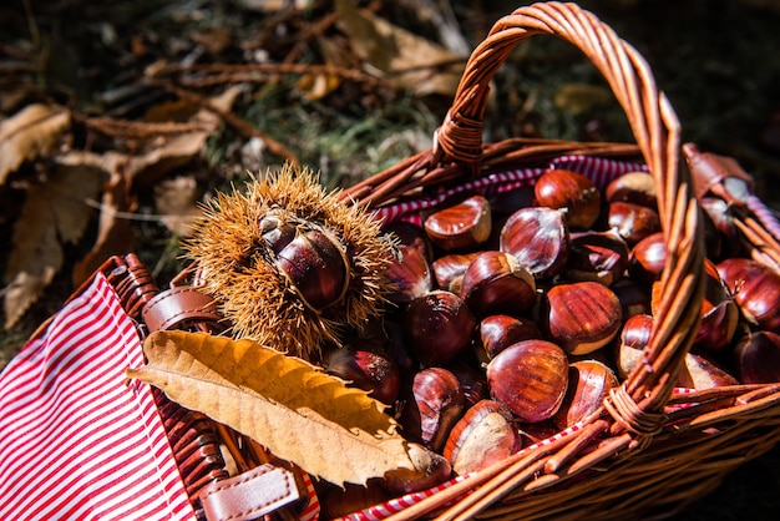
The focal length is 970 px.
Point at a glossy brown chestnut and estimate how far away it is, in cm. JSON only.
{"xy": [717, 313], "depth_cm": 39.8}
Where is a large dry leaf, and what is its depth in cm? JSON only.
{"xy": [277, 404], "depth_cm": 35.2}
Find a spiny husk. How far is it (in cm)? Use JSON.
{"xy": [266, 283], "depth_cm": 36.1}
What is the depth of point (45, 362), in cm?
40.0
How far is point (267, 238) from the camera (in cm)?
36.8
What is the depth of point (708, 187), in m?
0.471
